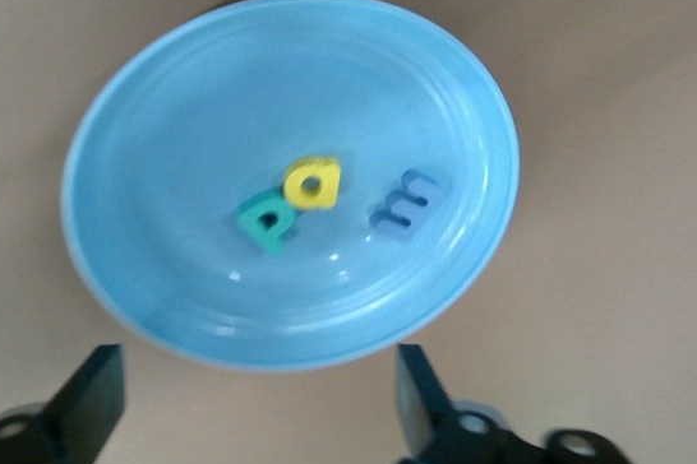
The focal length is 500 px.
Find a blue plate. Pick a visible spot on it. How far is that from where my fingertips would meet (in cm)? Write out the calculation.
Where the fingertips would meet: at (261, 358), depth: about 16.4 cm
Blue plate: at (264, 83), depth: about 20.3 cm
Ahead = object depth - fingertip depth = 20.3 - 16.4 = 3.9 cm
Right of the fingertips: about -0.1 cm
Down from the fingertips: about -9.8 cm
Straight-line distance = sqrt(ahead^2 + right^2 + down^2) = sqrt(3.9^2 + (-0.1)^2 + (-9.8)^2) = 10.5 cm
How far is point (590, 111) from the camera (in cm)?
24.0
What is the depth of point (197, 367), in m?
0.295
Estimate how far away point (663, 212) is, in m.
0.282
